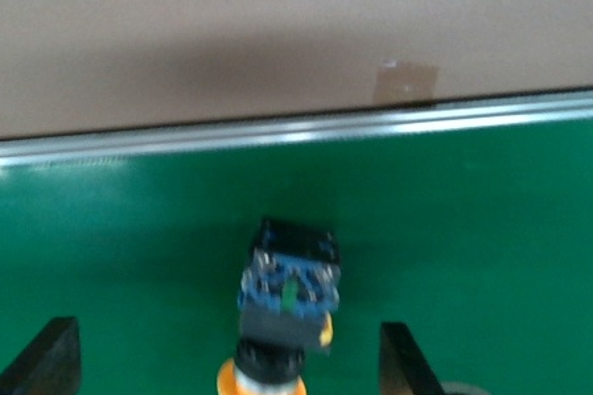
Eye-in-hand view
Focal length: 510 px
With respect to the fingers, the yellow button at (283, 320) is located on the right.
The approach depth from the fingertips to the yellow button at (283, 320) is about 2.2 cm.
